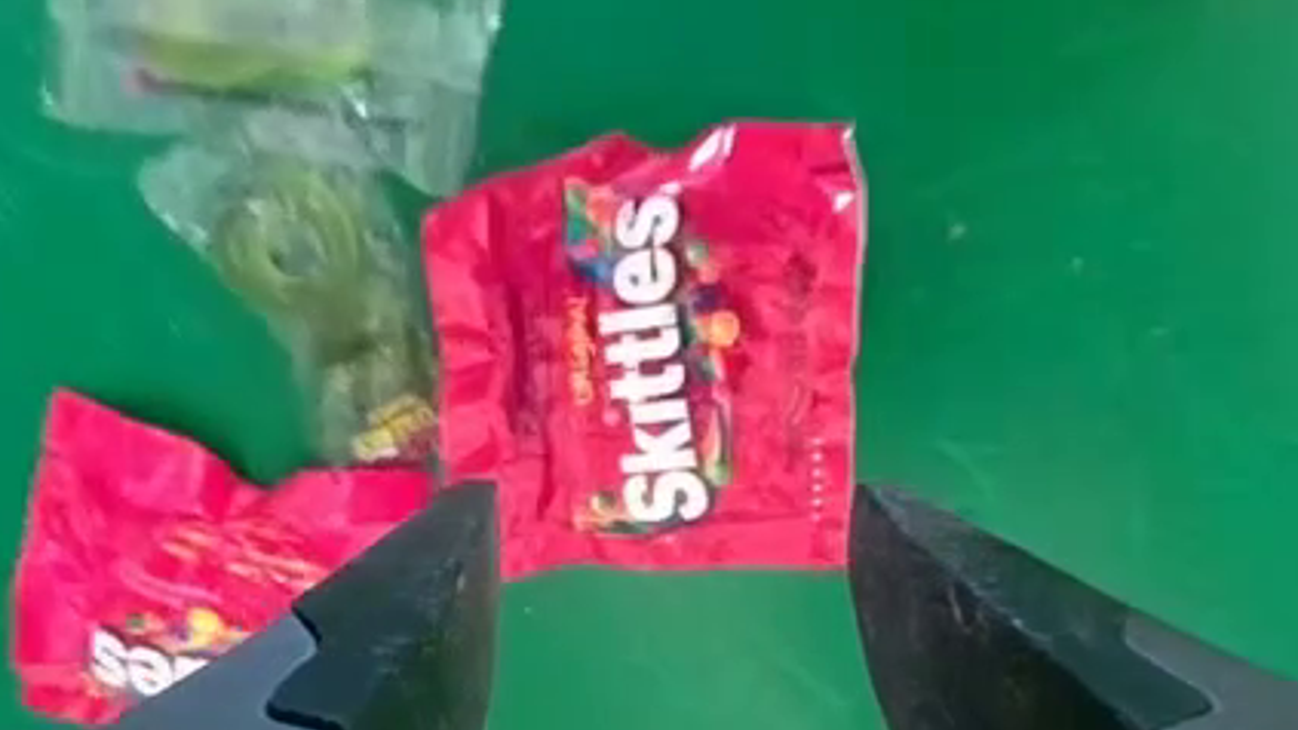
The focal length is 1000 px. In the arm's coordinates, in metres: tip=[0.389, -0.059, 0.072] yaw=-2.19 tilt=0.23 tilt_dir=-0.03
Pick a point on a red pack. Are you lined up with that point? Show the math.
Red pack: pixel (642, 271)
Where the gripper would land: (713, 410)
Gap right in the image ≈ -0.012 m
Gap up in the image ≈ 0.023 m
Image right, in the arm's axes = (cos(yaw), sin(yaw)) = (cos(-2.19), sin(-2.19)) = (-0.580, -0.814)
Image up, in the arm's axes = (-sin(yaw), cos(yaw)) = (0.814, -0.580)
Move = gap right * image right + gap up * image up = -0.012 * (-0.580, -0.814) + 0.023 * (0.814, -0.580) = (0.026, -0.004) m
Goal = tip + move = (0.389, -0.059) + (0.026, -0.004) = (0.415, -0.063) m
Length of the move = sqrt(0.026^2 + (-0.004)^2) = 0.026 m
Lined up (within 0.02 m)? 0.026 >= 0.02, so no
